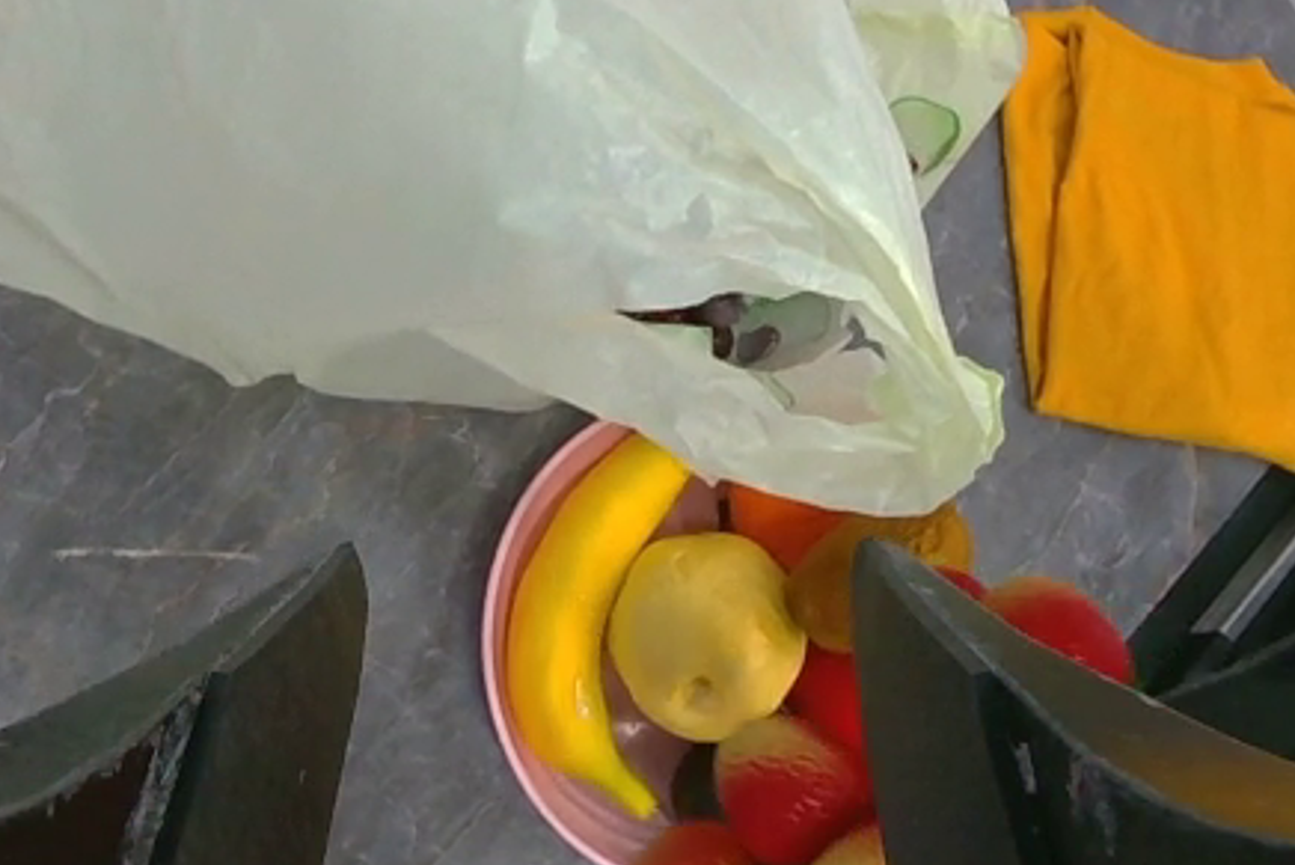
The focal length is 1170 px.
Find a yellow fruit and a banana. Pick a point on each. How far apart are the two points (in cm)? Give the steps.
Yellow fruit: pixel (702, 631), depth ≈ 41.7 cm
Banana: pixel (622, 497), depth ≈ 45.2 cm
Gap across the image ≈ 5.4 cm
Depth gap = 45.2 - 41.7 = 3.5 cm
Distance = √(gap across the image² + depth gap²) = √(5.4² + 3.5²) = 6.4 cm
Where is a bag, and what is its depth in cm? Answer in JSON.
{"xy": [372, 52], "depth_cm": 22.6}
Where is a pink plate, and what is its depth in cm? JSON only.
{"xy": [583, 815], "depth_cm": 43.8}
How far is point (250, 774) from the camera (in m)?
0.102
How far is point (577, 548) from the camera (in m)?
0.443
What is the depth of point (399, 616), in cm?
44.7
